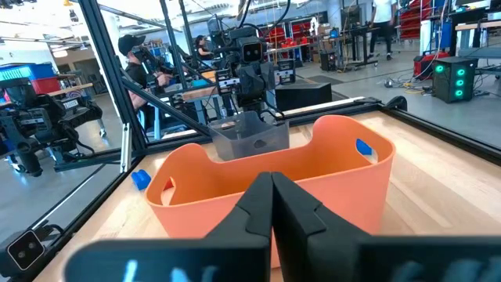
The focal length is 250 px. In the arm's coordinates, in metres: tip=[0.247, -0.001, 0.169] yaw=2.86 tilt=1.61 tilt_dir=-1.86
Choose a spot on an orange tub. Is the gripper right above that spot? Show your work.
Orange tub: pixel (326, 165)
Going straight down, the gripper lands: below the image
Gap right in the image ≈ 0.087 m
Gap up in the image ≈ 0.277 m
Image right, in the arm's axes = (cos(yaw), sin(yaw)) = (cos(2.86), sin(2.86)) = (-0.961, 0.278)
Image up, in the arm's axes = (-sin(yaw), cos(yaw)) = (-0.278, -0.961)
Move = gap right × image right + gap up × image up = 0.087 × (-0.961, 0.278) + 0.277 × (-0.278, -0.961) = (-0.161, -0.242) m
New position = tip + move = (0.247, -0.001) + (-0.161, -0.242) = (0.086, -0.243) m
Distance to move = √((-0.161)² + (-0.242)²) = 0.291 m
Lined up (within 0.02 m)? 0.291 ≥ 0.02, so no
